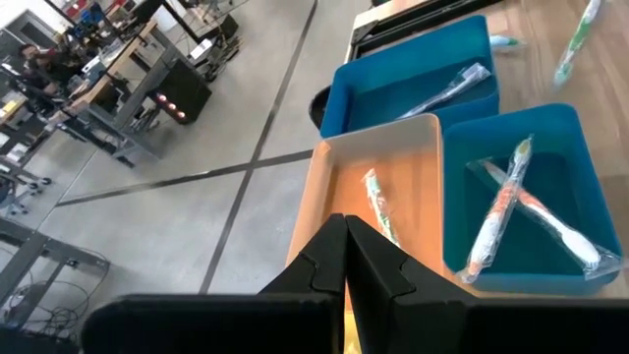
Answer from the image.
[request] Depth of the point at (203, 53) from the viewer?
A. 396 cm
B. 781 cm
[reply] A
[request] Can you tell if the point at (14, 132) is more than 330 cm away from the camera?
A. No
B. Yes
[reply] B
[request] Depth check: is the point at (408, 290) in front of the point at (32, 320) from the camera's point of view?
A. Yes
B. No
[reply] A
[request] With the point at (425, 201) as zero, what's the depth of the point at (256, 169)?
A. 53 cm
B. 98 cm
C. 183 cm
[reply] C
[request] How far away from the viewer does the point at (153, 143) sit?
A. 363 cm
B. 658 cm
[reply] A
